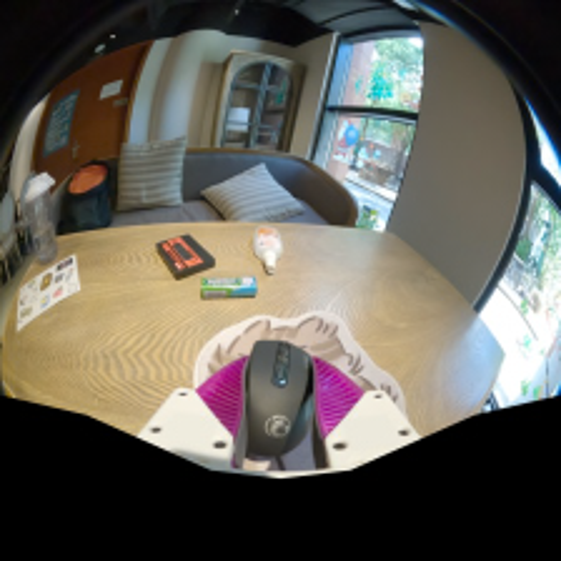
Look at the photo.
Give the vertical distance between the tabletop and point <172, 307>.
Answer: 0.0 cm
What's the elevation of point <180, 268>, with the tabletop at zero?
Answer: 1.6 cm
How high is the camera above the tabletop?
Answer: 23.6 cm
